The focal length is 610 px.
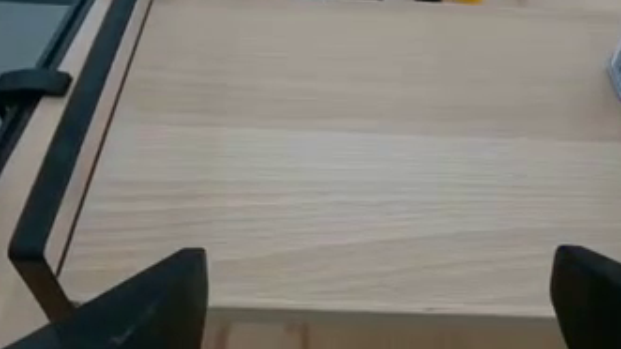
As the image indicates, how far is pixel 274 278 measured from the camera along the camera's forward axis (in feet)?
0.714

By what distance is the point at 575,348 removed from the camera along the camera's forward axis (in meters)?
0.098

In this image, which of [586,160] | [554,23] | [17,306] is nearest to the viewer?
[586,160]

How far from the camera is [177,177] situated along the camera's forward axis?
24.8 centimetres

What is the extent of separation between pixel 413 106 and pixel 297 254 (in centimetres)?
9.8

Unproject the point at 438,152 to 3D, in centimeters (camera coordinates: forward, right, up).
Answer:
(26.1, 5.5, 0.9)

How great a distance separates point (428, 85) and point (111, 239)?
0.160 metres

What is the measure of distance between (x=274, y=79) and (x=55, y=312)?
0.140 m

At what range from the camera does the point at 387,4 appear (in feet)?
1.097

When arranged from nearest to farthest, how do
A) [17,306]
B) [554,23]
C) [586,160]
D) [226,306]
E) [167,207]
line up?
[226,306] → [167,207] → [586,160] → [554,23] → [17,306]

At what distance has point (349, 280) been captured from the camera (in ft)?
0.715

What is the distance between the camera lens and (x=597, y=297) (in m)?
0.090

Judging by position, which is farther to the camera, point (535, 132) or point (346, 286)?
point (535, 132)

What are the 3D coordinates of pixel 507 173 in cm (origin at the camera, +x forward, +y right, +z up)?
(25.5, 8.3, 0.0)

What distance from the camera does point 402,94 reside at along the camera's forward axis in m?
0.285

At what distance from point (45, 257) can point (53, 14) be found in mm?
2018

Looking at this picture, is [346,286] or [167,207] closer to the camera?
[346,286]

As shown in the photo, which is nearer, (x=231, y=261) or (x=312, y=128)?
(x=231, y=261)

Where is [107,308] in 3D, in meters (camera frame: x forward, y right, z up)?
(0.079, -0.026, -0.017)

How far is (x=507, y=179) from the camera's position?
0.828ft

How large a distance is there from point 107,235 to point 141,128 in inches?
2.22

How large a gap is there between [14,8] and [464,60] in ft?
6.703

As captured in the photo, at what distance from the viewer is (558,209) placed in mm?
242
